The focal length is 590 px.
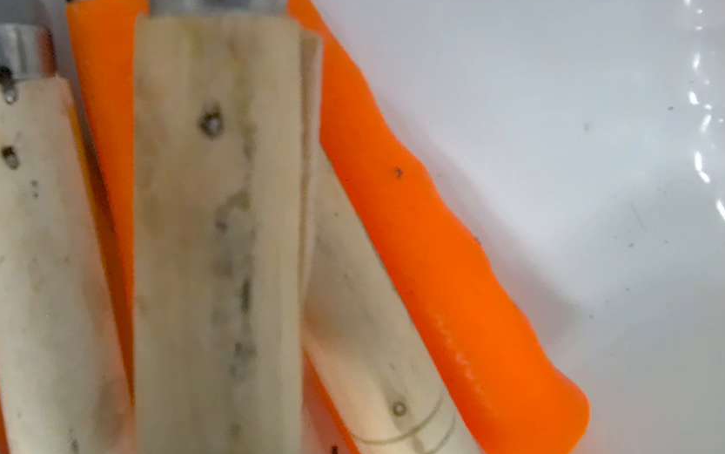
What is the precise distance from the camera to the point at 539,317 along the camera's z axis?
199 millimetres

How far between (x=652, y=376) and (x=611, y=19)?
96mm

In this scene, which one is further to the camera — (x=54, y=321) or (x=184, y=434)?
(x=54, y=321)

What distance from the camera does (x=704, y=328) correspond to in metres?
0.203

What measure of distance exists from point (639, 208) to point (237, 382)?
16.5 cm

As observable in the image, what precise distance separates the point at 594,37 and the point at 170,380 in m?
0.151

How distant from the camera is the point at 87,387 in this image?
0.093m

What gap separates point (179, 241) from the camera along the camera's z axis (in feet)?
0.202

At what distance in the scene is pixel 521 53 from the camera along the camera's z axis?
0.547 ft

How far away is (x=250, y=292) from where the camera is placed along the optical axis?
0.065m

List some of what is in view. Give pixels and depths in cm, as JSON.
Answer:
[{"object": "wooden-handled sickle", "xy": [218, 229], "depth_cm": 6.2}]

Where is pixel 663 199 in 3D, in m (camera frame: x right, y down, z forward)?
(0.086, -0.009, 0.203)

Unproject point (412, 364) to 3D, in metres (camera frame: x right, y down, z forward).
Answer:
(0.008, 0.026, 0.129)

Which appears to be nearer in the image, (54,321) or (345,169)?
(54,321)

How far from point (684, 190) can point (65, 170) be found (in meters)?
0.182

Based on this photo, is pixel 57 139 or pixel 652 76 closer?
pixel 57 139

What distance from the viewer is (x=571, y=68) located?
6.87 inches

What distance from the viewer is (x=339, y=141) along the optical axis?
13.5 cm
